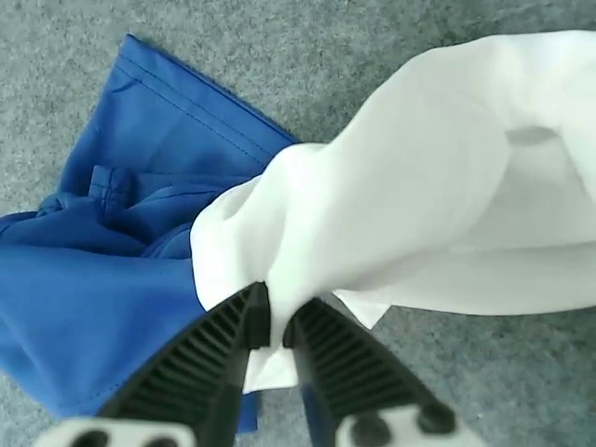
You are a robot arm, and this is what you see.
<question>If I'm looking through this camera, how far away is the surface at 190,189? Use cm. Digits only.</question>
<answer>18.2</answer>
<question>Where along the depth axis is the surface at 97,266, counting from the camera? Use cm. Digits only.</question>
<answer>15.1</answer>
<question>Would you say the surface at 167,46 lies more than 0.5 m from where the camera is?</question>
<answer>Nope.</answer>
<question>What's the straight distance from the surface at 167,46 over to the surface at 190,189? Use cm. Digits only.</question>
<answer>9.0</answer>
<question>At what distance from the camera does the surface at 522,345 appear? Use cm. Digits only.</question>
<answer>18.2</answer>
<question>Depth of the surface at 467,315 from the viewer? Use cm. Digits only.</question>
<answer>18.7</answer>
